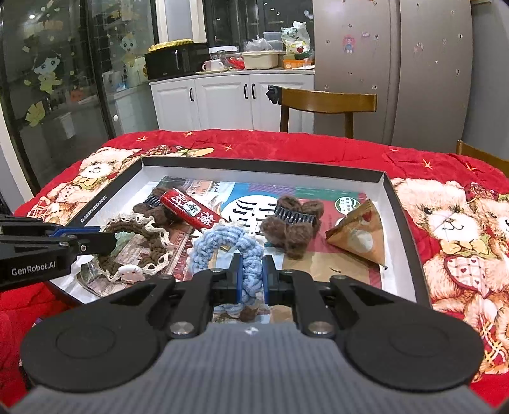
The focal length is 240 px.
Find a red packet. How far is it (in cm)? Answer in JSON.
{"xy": [191, 209], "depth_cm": 21.4}
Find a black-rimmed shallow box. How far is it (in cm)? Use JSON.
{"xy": [261, 164], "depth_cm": 27.5}
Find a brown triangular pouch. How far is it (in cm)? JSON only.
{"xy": [359, 236], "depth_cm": 17.1}
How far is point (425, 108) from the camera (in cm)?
93.8
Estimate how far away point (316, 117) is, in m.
1.219
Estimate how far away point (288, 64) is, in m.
1.500
